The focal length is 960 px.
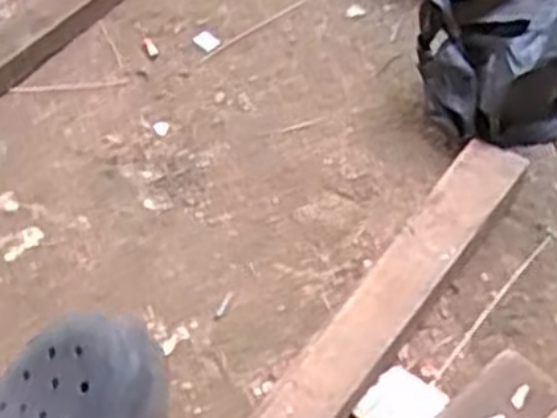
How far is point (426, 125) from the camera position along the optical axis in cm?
103.1

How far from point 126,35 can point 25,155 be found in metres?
0.220

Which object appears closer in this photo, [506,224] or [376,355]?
[376,355]

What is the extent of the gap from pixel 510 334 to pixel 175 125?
40.5 cm

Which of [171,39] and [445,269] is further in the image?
[171,39]

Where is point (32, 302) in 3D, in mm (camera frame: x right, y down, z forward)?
(-231, 88, 893)

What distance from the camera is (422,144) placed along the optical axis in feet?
3.328

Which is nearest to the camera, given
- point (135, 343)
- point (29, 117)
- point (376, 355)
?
point (135, 343)

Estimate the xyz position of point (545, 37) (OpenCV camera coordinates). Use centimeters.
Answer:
(25.5, -16.4, 93.7)

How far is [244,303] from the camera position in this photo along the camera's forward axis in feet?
2.910

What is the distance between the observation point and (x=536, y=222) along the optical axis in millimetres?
946

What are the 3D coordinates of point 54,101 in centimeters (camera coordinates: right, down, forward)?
(-25.1, -12.1, 106.2)

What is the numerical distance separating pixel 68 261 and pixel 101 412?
1.117ft

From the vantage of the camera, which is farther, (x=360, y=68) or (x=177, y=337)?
(x=360, y=68)

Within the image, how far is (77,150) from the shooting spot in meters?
1.009

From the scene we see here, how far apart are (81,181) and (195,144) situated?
128 mm

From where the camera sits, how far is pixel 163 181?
986 mm

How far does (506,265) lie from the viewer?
92.3 cm

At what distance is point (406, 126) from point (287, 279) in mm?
237

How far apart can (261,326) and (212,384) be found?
7.2 centimetres

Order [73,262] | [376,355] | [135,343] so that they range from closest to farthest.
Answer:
[135,343]
[376,355]
[73,262]

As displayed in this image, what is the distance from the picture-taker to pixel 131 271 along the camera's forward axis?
908 mm

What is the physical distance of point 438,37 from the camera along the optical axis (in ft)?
3.315
